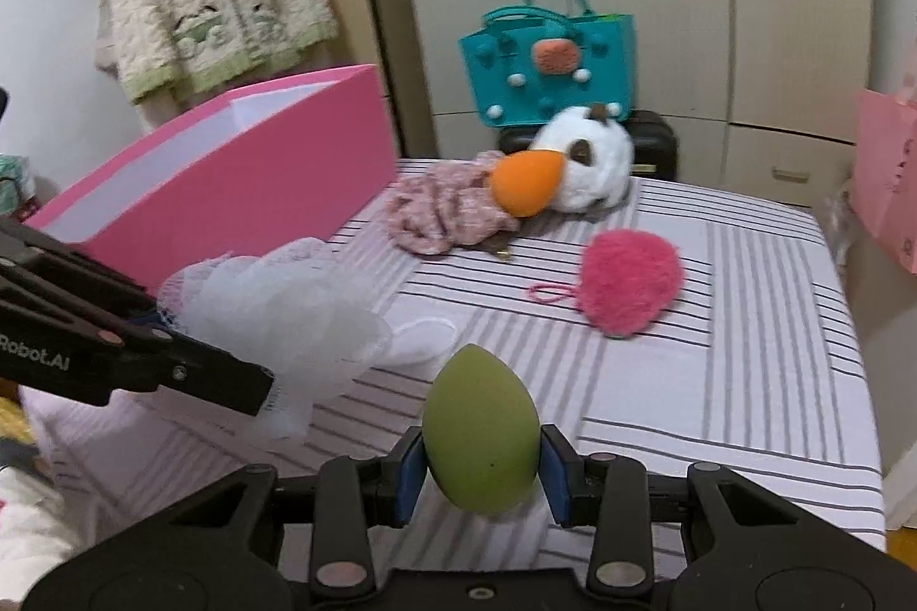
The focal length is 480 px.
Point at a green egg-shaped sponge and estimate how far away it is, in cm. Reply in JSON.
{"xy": [481, 432], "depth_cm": 12.6}
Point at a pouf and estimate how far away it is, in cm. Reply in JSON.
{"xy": [284, 317], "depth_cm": 14.0}
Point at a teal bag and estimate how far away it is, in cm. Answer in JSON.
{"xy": [545, 70], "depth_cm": 74.6}
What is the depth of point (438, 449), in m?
0.129
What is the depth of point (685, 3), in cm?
73.8
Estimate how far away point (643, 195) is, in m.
0.350
